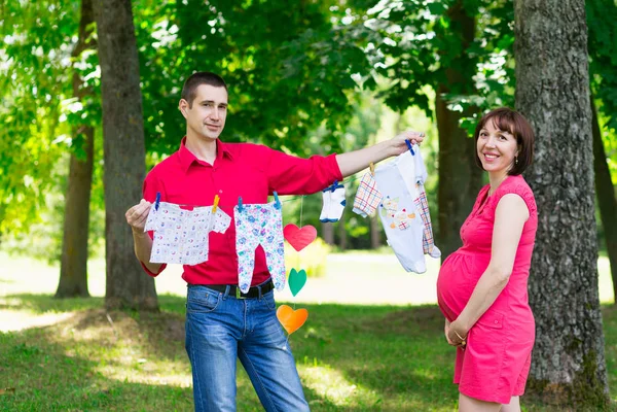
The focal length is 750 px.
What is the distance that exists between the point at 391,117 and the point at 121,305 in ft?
119

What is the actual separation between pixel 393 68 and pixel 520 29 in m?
4.20

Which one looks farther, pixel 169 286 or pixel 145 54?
pixel 169 286

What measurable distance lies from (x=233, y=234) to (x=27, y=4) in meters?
11.0

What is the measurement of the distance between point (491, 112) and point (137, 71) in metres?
6.12

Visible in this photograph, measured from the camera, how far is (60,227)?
106ft

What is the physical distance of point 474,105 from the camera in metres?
9.86

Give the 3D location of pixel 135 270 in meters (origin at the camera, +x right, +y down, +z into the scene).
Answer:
(-2.03, 0.75, 8.82)

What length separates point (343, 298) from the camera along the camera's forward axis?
17422 millimetres

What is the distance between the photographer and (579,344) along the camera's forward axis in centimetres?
555

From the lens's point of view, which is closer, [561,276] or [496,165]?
[496,165]

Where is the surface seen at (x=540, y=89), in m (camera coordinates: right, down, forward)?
(1.75, -0.88, 5.69)

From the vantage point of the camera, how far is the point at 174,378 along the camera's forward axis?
7.00 meters

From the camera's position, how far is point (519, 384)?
344 centimetres

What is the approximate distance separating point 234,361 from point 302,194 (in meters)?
0.91

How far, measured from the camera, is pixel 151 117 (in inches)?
423

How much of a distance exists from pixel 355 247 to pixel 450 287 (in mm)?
47342

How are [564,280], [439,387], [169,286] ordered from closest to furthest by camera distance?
[564,280], [439,387], [169,286]

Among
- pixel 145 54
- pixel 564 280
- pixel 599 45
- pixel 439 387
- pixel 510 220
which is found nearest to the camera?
pixel 510 220

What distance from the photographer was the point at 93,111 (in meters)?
10.8

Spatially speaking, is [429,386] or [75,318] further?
[75,318]

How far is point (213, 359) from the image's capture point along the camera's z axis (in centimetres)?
345

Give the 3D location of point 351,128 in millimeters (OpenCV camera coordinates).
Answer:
(2472, -4497, 43531)
